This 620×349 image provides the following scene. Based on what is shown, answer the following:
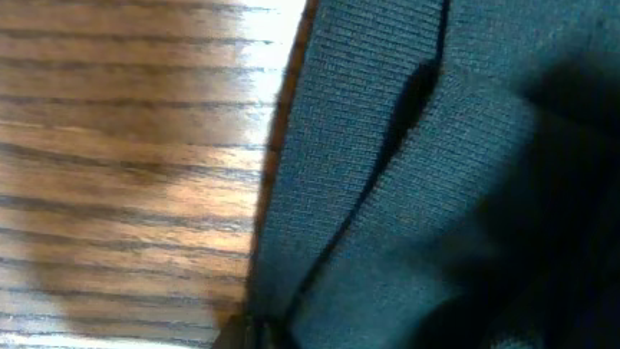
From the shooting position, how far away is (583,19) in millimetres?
81

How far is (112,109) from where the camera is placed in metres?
0.075

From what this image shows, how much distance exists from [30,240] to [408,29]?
0.244 ft

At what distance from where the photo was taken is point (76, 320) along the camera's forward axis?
0.280ft

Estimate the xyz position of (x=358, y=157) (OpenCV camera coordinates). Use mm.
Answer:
(8, -3, 82)

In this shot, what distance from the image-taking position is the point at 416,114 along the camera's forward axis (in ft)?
0.267

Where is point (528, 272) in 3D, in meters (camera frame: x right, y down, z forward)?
(0.041, 0.019, 0.093)

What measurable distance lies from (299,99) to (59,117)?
1.57 inches

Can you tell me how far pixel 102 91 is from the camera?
73 mm

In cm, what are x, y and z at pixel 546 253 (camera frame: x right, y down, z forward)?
(4.4, 1.5, 9.3)

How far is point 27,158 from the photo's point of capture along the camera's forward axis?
0.074 meters

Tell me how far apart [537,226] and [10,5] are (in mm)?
98

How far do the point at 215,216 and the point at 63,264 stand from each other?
29 mm

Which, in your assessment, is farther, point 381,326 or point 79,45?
point 381,326

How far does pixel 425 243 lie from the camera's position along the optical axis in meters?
0.089

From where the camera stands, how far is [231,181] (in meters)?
0.084

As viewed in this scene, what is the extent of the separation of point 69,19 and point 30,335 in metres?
0.060

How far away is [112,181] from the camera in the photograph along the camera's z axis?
7.9 centimetres

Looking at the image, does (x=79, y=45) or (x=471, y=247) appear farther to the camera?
(x=471, y=247)

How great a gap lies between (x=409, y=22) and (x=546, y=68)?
0.084 feet
